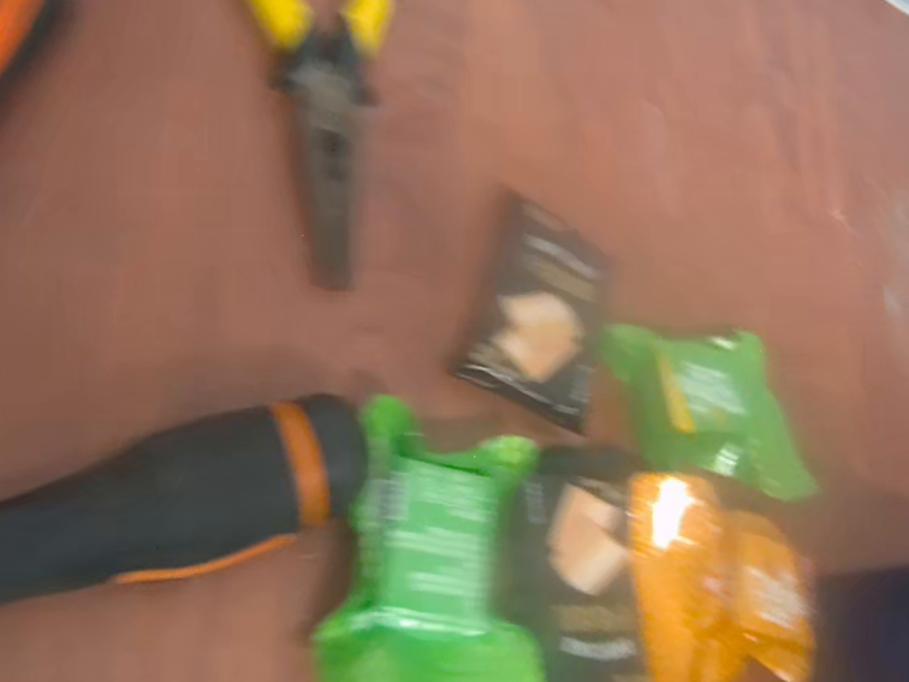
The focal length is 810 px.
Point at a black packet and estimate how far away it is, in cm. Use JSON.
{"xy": [530, 350], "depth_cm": 27.4}
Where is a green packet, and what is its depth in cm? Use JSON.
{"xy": [419, 651], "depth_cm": 21.9}
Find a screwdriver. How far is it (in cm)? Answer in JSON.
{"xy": [202, 496], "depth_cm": 19.2}
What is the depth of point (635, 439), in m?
0.30
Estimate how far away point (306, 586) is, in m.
0.23
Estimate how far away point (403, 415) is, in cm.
24.3
